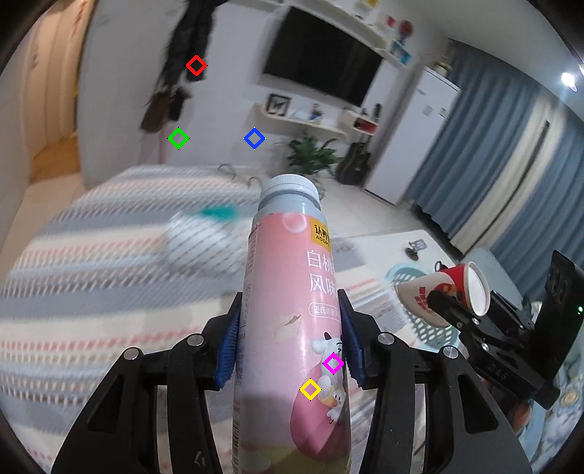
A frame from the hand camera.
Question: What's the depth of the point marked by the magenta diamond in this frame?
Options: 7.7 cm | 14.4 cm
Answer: 7.7 cm

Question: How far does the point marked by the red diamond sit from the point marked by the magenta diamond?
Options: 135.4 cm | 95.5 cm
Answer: 135.4 cm

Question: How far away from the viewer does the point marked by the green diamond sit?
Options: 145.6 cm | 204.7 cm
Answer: 145.6 cm

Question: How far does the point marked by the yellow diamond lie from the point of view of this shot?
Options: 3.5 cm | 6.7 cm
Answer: 6.7 cm

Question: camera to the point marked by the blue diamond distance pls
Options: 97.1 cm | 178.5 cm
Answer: 178.5 cm

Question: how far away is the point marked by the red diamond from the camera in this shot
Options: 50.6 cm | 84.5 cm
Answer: 84.5 cm

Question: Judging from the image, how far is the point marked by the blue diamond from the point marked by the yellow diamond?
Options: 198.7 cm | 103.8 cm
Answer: 198.7 cm

